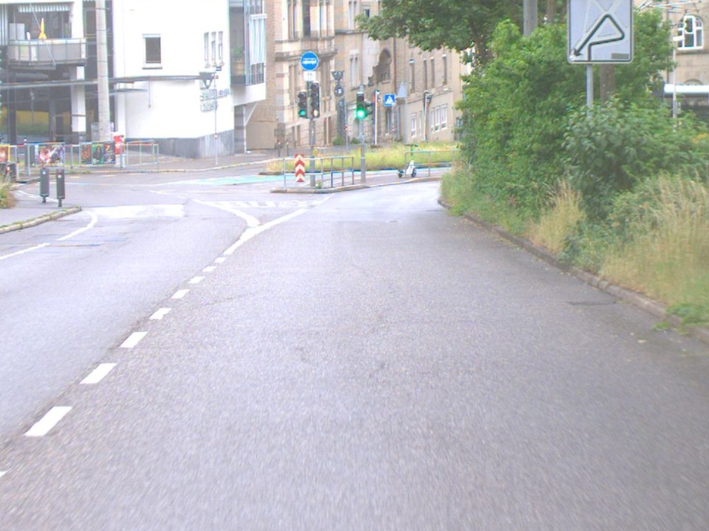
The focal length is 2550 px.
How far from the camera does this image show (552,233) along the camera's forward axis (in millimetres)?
36887

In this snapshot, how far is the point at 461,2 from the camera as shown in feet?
211

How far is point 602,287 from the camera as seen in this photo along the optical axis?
26.7m

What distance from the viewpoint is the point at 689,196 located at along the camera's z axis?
2753cm

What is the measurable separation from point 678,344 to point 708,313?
4.69 ft

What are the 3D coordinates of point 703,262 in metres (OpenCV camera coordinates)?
(3.11, -0.02, 22.77)

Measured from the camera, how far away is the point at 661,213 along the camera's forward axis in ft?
89.4

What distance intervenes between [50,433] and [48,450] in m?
0.73

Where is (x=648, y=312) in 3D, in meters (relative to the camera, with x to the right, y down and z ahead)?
(2.57, 0.41, 22.35)

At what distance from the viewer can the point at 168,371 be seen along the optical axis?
17.2 meters

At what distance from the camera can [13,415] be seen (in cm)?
1446

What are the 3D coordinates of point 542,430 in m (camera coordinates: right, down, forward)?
(1.01, 0.88, 13.74)

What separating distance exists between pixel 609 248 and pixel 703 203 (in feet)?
11.9

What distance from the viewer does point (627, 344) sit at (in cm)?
1897

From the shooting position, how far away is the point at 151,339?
20.1 m

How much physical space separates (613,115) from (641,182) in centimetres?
279

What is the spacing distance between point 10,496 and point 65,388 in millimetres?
4860
